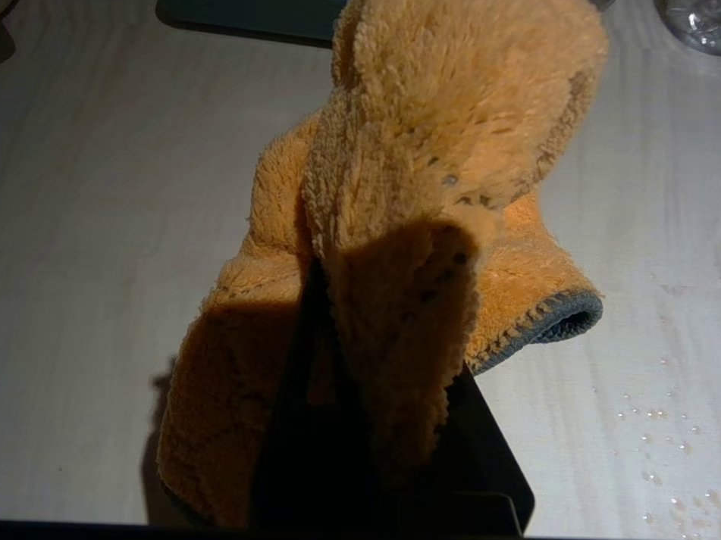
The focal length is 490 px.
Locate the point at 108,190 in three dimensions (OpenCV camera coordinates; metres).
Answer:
(-0.123, -0.039, 0.231)

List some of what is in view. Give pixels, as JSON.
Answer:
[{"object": "cloth", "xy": [453, 111]}]

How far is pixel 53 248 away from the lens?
22.0 cm

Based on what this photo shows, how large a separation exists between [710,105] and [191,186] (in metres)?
0.269

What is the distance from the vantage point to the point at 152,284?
8.63 inches

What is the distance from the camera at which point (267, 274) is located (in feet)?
0.401

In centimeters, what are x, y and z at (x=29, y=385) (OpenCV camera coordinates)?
(-14.5, 5.0, 20.1)

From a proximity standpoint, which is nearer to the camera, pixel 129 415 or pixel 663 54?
pixel 129 415

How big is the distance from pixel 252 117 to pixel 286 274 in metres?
0.154

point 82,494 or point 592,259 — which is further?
point 592,259

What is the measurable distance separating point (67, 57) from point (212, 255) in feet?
0.461

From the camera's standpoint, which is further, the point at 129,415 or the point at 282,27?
the point at 282,27

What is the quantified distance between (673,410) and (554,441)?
5.5cm

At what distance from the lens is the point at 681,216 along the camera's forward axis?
25.1cm

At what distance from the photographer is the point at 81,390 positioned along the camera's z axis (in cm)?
20.3

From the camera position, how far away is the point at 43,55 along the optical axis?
250 mm

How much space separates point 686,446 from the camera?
219 millimetres

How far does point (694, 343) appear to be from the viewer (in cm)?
23.2
